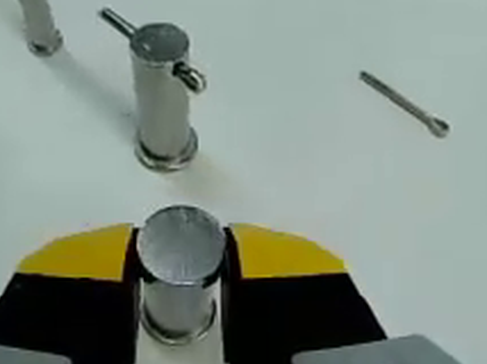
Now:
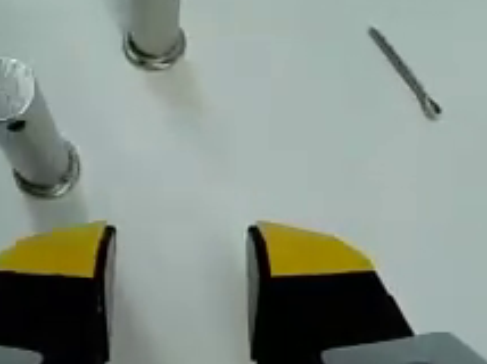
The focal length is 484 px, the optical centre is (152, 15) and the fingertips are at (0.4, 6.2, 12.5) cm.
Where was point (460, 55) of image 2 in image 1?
[448, 73]
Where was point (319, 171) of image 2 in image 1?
[357, 217]
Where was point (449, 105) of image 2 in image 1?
[450, 120]
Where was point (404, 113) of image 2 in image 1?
[413, 141]
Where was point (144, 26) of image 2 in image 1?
[156, 131]
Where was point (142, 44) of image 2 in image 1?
[156, 149]
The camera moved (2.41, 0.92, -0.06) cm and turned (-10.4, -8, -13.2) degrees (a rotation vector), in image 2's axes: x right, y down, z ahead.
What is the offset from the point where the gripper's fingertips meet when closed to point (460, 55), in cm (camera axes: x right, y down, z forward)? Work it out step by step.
Match in image 1: (448, 73)
Lens distortion: too large to triangulate
Estimated depth ≈ 20.4 cm
Right of the camera ≈ 15.2 cm
Down from the camera ≈ 2.0 cm
From the fingertips = (right, down, depth) − fingertips = (15.2, 2.0, 20.4) − (0.4, 6.2, 12.5) = (14.8, -4.2, 7.9) cm
Would closing now pinch that exact spot? no
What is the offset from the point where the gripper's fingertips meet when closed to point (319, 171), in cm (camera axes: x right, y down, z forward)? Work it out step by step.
Match in image 1: (357, 217)
Lens distortion: too large to triangulate
Estimated depth ≈ 17.3 cm
Right of the camera ≈ 6.5 cm
Down from the camera ≈ 6.1 cm
From the fingertips = (right, down, depth) − fingertips = (6.5, 6.1, 17.3) − (0.4, 6.2, 12.5) = (6.1, -0.1, 4.8) cm
Would closing now pinch that exact spot? no
